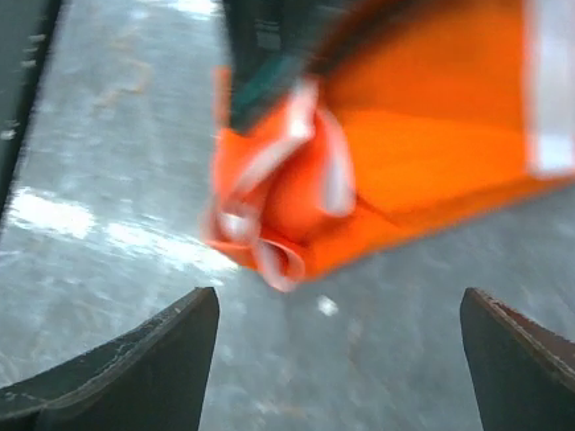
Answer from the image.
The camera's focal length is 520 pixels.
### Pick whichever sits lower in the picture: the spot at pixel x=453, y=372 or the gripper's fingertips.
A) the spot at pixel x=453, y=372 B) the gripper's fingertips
A) the spot at pixel x=453, y=372

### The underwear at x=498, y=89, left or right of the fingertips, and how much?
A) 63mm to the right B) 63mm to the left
A) 63mm to the right

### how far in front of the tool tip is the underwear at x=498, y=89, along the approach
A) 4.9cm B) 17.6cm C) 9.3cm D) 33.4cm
C) 9.3cm

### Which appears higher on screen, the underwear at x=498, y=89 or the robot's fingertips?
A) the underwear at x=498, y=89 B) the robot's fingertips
A) the underwear at x=498, y=89

